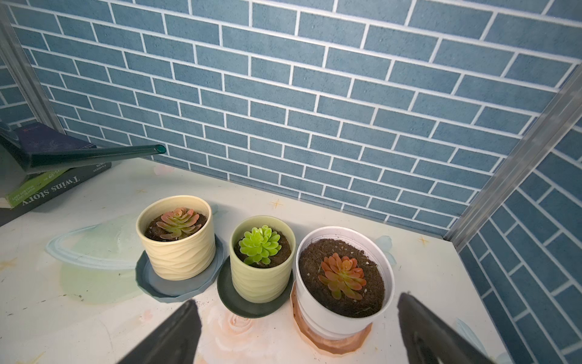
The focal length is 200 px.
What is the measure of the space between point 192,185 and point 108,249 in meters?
0.211

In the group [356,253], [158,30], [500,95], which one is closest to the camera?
[356,253]

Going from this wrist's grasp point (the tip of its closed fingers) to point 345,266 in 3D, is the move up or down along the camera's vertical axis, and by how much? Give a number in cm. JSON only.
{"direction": "down", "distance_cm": 4.9}

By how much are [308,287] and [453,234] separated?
1.571ft

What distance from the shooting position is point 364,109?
43.3 cm

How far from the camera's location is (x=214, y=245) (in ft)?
1.221

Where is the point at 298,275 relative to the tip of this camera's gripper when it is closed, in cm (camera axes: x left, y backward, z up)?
(-0.5, -16.4, -5.2)

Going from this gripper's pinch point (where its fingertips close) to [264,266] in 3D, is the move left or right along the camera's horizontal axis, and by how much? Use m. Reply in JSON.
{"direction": "left", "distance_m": 0.045}

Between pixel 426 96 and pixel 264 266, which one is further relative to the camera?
pixel 426 96

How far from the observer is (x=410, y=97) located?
0.405 meters

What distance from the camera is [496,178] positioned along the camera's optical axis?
445mm

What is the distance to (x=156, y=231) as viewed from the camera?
1.060 ft

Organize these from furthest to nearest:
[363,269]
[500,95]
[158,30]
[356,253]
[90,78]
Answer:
[90,78] → [158,30] → [500,95] → [356,253] → [363,269]

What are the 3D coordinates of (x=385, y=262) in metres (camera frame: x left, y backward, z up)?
(-0.130, -0.291, -0.098)

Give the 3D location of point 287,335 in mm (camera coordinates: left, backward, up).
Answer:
(11, -314, -210)

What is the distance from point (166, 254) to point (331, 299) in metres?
0.241

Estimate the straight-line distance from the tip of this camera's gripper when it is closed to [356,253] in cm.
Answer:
25.3

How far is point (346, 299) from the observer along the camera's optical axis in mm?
269

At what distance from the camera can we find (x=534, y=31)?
0.325m

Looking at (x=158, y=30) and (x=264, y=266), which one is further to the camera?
(x=158, y=30)

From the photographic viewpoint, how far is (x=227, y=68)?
44.2 centimetres

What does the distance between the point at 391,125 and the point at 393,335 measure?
0.369 metres

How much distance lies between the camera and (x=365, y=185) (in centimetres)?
52.9

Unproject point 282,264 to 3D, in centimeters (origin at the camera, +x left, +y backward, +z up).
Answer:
(1.6, -29.4, -10.1)

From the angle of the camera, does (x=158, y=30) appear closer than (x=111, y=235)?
No

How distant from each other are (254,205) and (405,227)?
0.420m

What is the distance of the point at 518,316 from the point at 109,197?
2.862 feet
